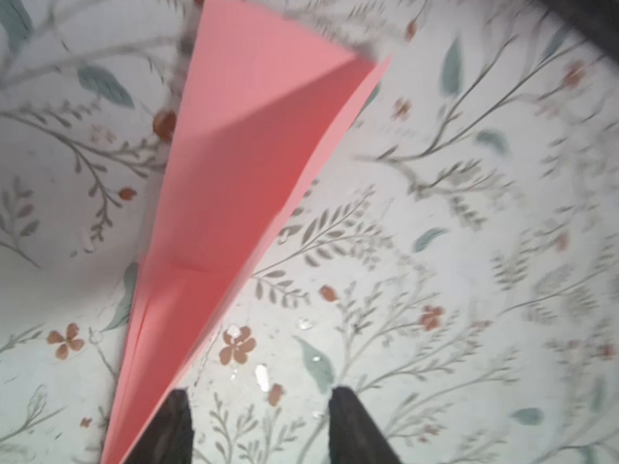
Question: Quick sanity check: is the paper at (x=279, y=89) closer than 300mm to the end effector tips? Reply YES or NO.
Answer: YES

